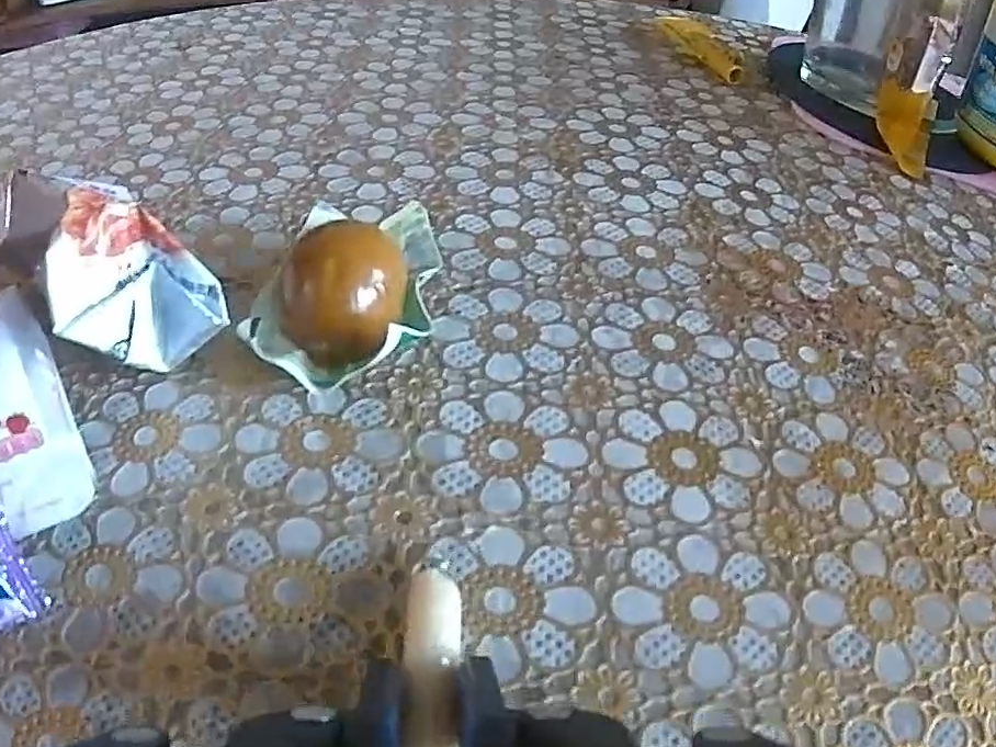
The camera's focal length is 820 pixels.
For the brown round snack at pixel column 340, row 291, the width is 3.4 cm.
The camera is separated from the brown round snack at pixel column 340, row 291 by 21.4 cm.
